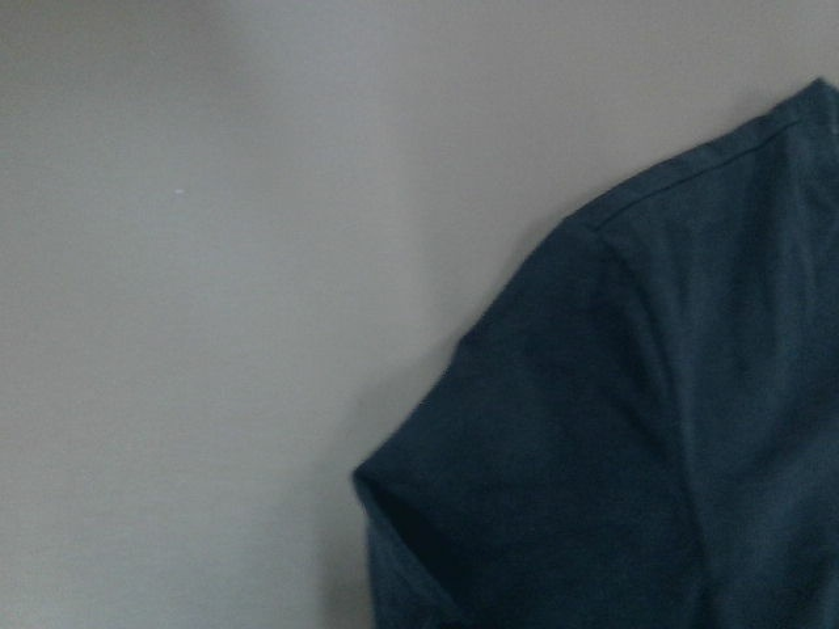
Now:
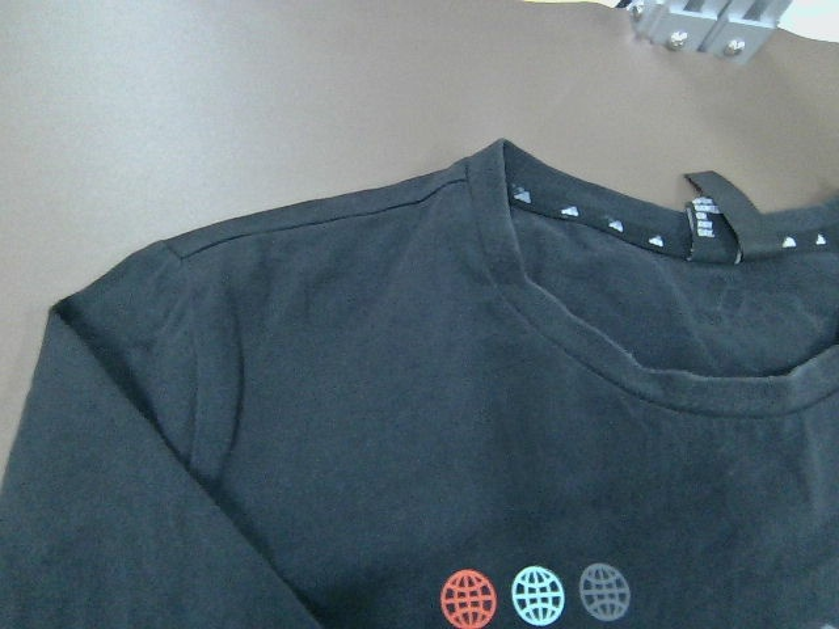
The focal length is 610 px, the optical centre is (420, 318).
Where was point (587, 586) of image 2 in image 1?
out of view
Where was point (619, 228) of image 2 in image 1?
out of view
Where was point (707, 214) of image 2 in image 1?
out of view
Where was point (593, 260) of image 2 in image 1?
out of view
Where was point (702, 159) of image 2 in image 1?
out of view
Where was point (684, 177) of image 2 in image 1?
out of view
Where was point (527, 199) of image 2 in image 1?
out of view
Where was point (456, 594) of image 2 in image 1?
out of view
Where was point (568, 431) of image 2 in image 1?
out of view
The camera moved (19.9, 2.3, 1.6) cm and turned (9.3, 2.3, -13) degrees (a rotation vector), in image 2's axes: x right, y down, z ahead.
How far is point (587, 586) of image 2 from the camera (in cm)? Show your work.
Same point in image 1: out of view, so can't triangulate
Depth by eye ≈ 19.7 cm
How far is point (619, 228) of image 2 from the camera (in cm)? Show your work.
Same point in image 1: out of view, so can't triangulate
Depth by eye ≈ 25.9 cm
